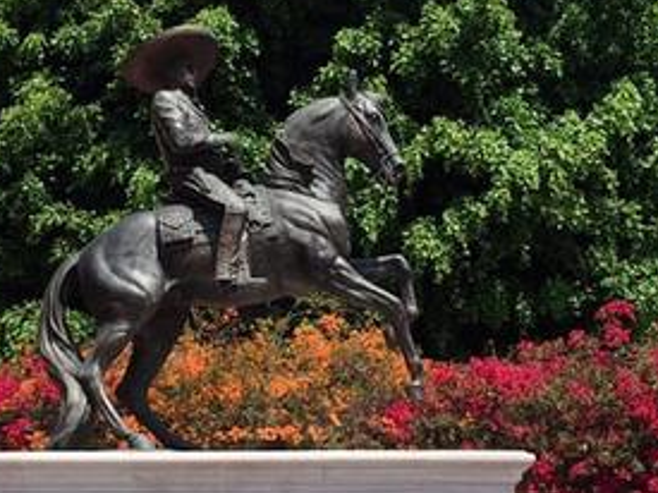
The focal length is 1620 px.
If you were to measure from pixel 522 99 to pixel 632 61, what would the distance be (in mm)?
1984

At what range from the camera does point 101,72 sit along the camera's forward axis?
24.4 m

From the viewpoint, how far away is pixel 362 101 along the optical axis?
10510 mm

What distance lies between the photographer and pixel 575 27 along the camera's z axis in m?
24.1

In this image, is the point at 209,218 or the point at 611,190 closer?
the point at 209,218

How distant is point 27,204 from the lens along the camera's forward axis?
23.8 m

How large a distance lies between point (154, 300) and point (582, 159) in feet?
44.9

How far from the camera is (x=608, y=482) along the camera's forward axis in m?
20.4

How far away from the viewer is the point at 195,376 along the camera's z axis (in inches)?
845

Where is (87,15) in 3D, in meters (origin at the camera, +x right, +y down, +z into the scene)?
(-3.66, -3.50, 24.31)

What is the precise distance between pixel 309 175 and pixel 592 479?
11.0 meters

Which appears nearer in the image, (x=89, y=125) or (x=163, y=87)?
(x=163, y=87)

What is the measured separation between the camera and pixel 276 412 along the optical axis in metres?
20.9

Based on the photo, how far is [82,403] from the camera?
1032 centimetres

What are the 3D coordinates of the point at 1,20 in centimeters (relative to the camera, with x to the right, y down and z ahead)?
(-513, -354, 2501)

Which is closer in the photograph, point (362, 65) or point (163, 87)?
point (163, 87)

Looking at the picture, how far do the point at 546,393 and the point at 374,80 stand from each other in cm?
553

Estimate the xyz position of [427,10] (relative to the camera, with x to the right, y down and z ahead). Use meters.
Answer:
(1.40, -3.39, 23.32)

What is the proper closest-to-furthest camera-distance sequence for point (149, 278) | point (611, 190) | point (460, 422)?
point (149, 278) < point (460, 422) < point (611, 190)

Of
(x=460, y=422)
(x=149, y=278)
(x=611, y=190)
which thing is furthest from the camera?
(x=611, y=190)

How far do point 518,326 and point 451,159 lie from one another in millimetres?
3317

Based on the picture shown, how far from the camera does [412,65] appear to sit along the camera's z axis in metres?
23.2

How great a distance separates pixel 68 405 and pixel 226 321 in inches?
550
